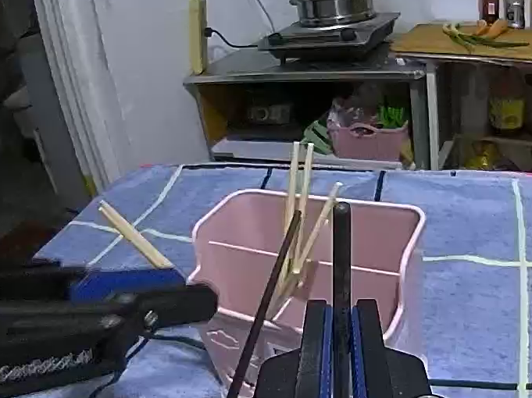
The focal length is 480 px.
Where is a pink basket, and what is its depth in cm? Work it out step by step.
Location: (358, 140)
Endpoints: (331, 141), (405, 142)
Size in the image = sqrt((405 - 331)^2 + (142 - 141)^2) = 74 px
Physical size ≈ 21.2 cm
Depth = focal length * physical size / size in the image = 480 * 21.2 / 74 = 137.5 cm
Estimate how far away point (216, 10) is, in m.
1.486
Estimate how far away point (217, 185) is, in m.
0.663
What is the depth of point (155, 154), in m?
1.378
